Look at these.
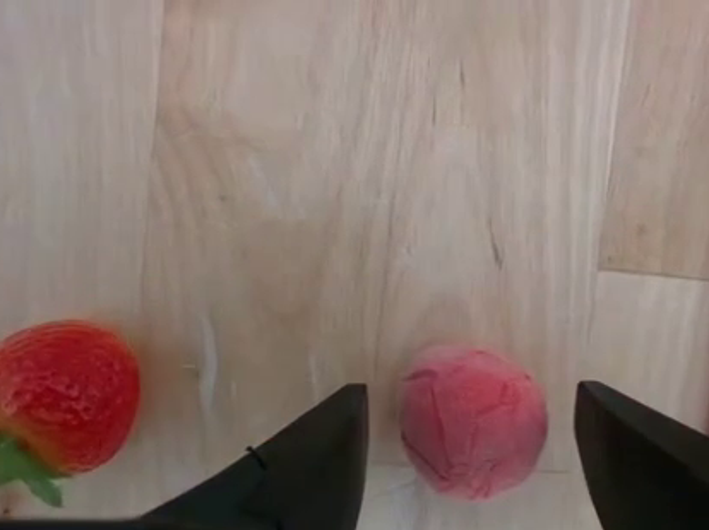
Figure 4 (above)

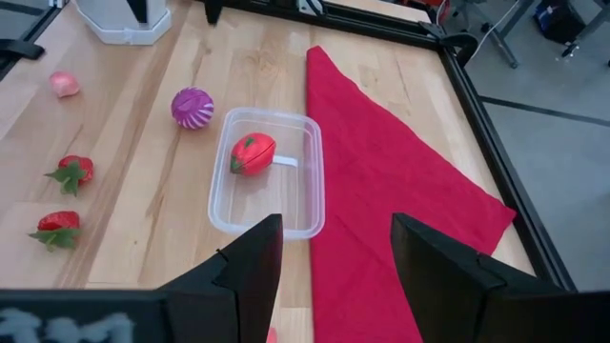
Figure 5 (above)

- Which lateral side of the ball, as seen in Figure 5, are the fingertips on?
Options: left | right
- right
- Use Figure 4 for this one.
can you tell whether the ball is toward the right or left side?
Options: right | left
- right
